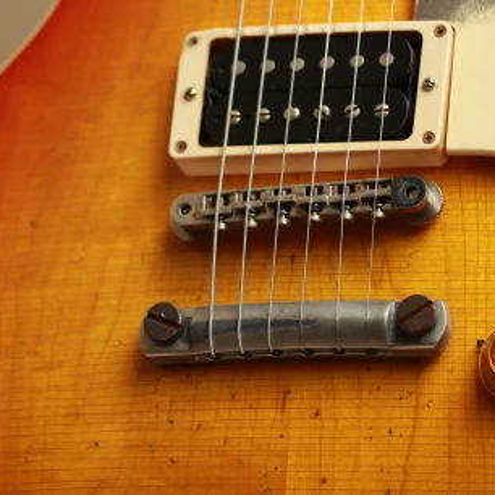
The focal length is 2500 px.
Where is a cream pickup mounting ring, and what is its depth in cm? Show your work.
Location: (314, 96)
Edge pixels: (175, 109), (447, 86)
Apparent span = √((447 - 175)² + (109 - 86)²) = 273 px
Real span ≈ 9.2 cm
Depth = focal length × real span / apparent span = 2500 × 9.2 / 273 = 84.2 cm
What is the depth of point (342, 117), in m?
0.835
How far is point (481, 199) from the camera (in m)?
0.814
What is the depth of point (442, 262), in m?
0.806
